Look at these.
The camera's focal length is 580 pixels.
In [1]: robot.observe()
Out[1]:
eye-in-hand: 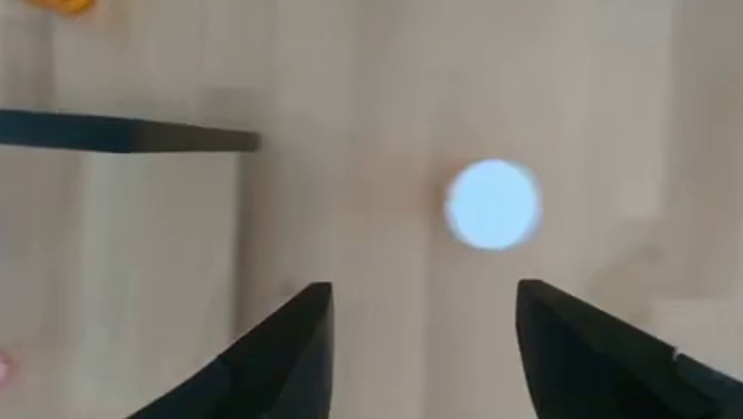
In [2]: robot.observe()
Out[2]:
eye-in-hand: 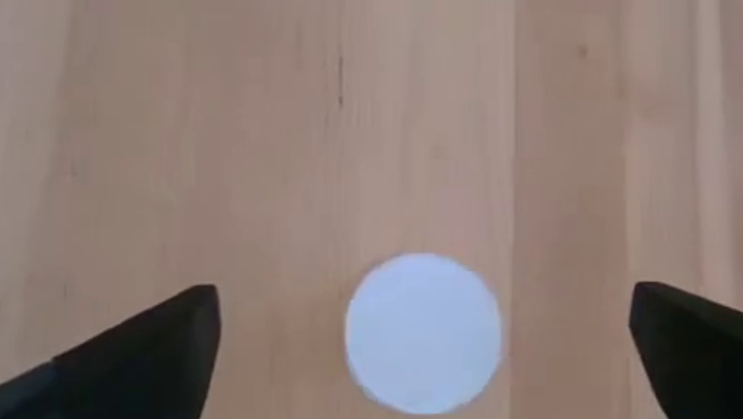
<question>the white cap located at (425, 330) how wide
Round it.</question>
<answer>Something like 0.04 m.</answer>
